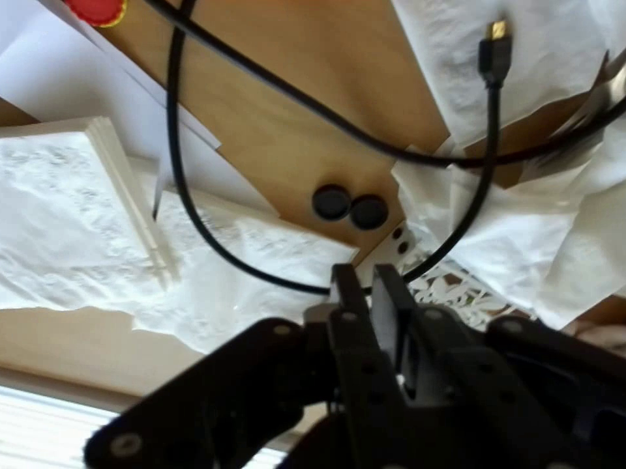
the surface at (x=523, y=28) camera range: 31 cm
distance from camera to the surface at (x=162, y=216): 38 cm
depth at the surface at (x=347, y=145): 36 cm
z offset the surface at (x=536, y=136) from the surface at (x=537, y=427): 28 cm
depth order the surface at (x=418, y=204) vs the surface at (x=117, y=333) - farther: the surface at (x=117, y=333)
